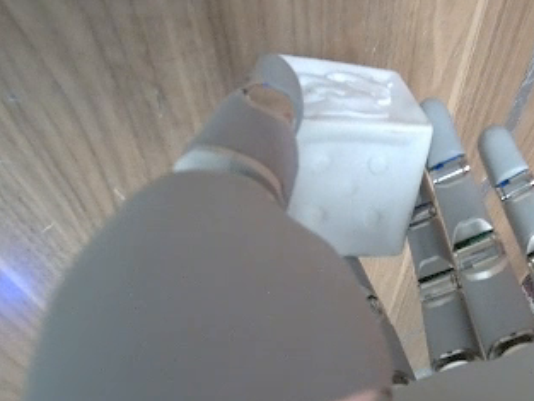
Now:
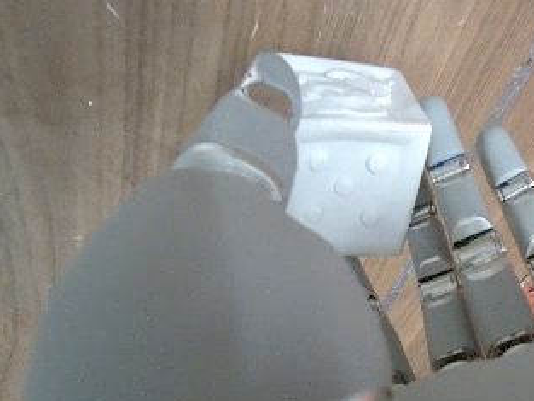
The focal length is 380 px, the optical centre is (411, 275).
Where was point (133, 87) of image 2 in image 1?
out of view
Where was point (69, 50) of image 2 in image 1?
out of view
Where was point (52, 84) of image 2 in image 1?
out of view
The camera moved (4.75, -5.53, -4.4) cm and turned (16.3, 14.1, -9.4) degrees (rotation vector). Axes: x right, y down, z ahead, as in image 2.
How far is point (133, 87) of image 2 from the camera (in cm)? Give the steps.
In image 1: out of view, so can't triangulate
Depth ≈ 16.6 cm
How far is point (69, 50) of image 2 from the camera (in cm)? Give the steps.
In image 1: out of view, so can't triangulate
Depth ≈ 14.7 cm
